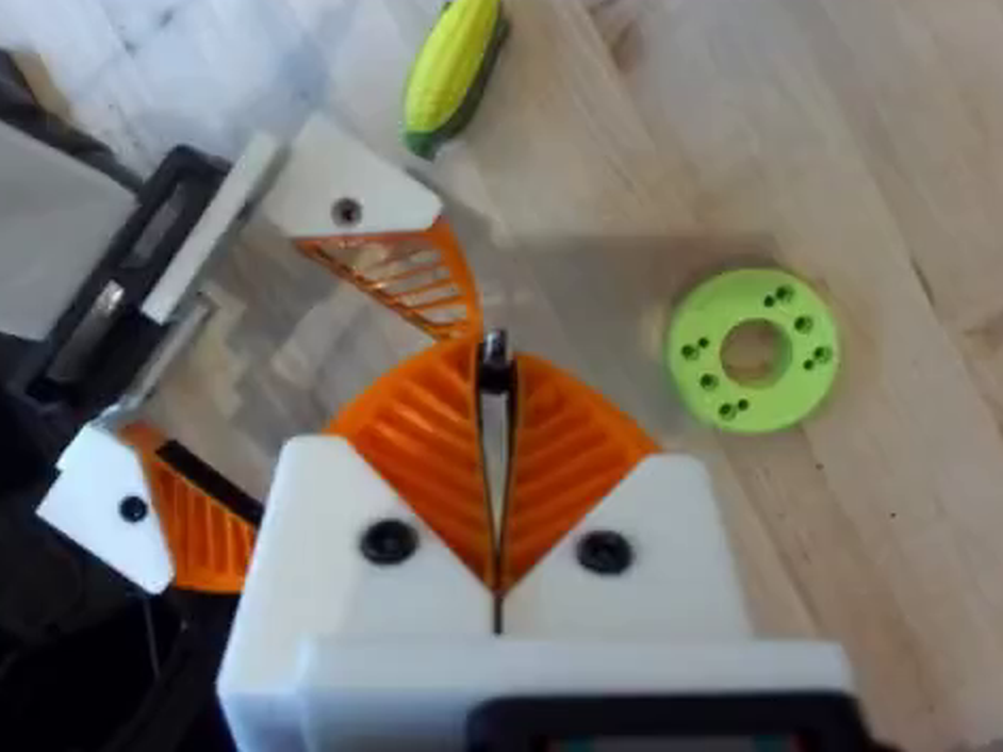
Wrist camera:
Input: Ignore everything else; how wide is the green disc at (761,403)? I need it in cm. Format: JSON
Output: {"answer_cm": 8.7}
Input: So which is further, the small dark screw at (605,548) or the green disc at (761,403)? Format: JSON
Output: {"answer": "green disc"}
